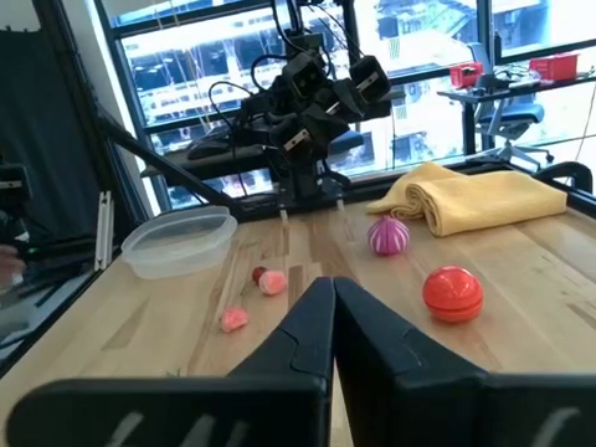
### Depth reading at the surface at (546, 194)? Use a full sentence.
The surface at (546, 194) appears at a camera distance of 55.9 cm.

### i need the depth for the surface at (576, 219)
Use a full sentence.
From where the picture was taken, the surface at (576, 219) is about 53.7 cm away.

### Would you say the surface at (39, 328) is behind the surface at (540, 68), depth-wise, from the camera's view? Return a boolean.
False

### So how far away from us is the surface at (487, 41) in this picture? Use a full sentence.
Looking through the camera, the surface at (487, 41) is about 322.3 cm away.

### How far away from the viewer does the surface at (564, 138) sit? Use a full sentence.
The surface at (564, 138) appears at a camera distance of 346.3 cm.

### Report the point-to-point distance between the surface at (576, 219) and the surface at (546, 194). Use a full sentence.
The distance separating the surface at (576, 219) and the surface at (546, 194) is roughly 4.9 cm.

